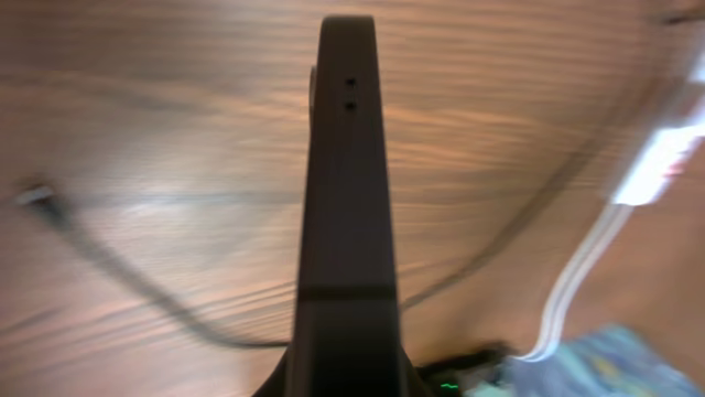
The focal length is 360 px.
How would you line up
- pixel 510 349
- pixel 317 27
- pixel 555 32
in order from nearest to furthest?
1. pixel 317 27
2. pixel 555 32
3. pixel 510 349

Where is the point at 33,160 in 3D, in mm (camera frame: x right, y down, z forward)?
(-174, -21, 193)

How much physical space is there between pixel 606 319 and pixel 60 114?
36.21 inches

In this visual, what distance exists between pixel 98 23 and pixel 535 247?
0.486 m

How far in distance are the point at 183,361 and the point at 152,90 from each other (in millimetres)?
243

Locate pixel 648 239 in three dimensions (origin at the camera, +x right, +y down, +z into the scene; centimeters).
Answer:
(49.9, 6.9, 60.0)

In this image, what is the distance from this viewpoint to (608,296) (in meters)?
0.668

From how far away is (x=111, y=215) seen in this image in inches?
8.88

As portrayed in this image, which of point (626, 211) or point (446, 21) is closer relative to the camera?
point (446, 21)

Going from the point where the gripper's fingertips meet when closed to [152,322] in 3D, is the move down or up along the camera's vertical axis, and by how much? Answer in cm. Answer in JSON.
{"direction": "down", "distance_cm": 6.5}

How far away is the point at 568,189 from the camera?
41.9 cm

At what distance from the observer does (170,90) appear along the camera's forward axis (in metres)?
0.201

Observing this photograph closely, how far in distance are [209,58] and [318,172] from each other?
0.168 m

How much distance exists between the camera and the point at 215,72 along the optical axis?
20.5cm

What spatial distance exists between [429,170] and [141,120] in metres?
0.218

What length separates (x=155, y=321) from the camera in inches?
11.19

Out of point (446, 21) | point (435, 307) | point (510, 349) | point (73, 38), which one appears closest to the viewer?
point (73, 38)

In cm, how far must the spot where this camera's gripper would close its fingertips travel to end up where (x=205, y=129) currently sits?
17.2

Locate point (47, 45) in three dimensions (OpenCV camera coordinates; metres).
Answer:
(-0.146, -0.073, 0.170)

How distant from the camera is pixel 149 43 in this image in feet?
0.608

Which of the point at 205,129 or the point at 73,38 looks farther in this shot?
the point at 205,129

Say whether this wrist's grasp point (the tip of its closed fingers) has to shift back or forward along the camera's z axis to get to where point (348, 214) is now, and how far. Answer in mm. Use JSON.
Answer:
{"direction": "back", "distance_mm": 32}

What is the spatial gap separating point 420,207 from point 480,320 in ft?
0.887

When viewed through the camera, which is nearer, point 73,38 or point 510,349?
point 73,38

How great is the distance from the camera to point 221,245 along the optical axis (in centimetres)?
27.0

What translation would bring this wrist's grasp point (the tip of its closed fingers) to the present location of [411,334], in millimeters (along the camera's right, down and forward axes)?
(75, 139, 359)

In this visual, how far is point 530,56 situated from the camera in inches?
11.40
